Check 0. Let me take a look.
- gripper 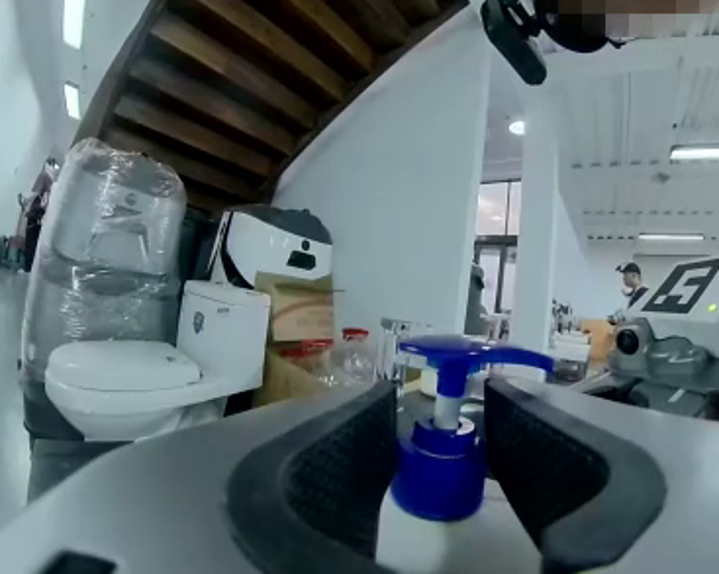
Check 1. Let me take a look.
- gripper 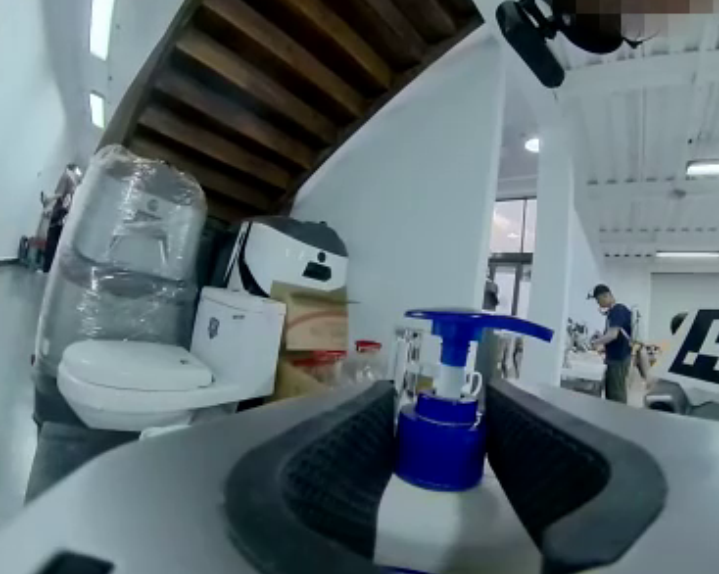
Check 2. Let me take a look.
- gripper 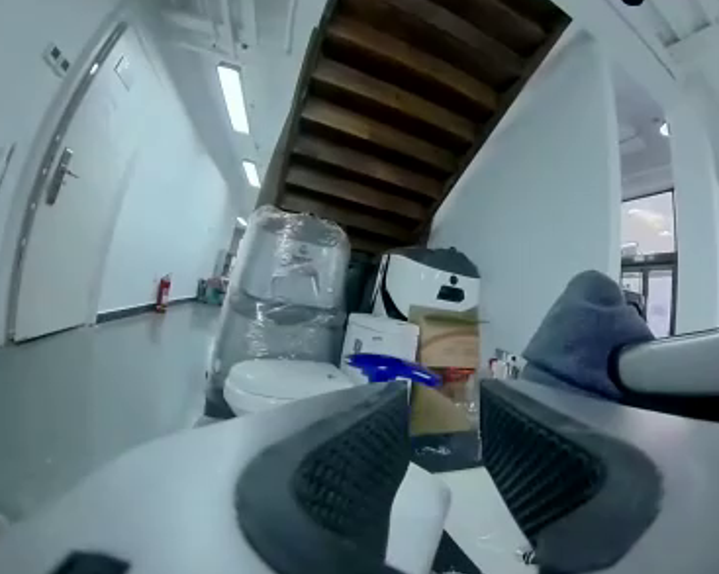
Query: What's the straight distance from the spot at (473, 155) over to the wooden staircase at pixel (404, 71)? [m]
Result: I'd say 0.74 m.
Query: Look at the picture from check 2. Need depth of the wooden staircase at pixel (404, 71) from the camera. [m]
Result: I'd estimate 1.48 m.
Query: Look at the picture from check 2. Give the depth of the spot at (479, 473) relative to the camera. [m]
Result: Looks like 0.39 m.
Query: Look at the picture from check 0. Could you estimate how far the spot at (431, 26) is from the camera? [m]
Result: That's 1.29 m.
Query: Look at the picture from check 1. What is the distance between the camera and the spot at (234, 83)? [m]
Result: That's 1.47 m.
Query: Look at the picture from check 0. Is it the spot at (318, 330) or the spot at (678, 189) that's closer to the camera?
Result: The closer one is the spot at (318, 330).
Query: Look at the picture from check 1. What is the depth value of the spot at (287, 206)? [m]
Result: Roughly 2.50 m from the viewpoint.
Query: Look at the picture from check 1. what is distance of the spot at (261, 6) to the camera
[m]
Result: Its depth is about 1.20 m.
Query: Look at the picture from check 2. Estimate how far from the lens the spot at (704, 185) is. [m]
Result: 0.88 m, roughly.
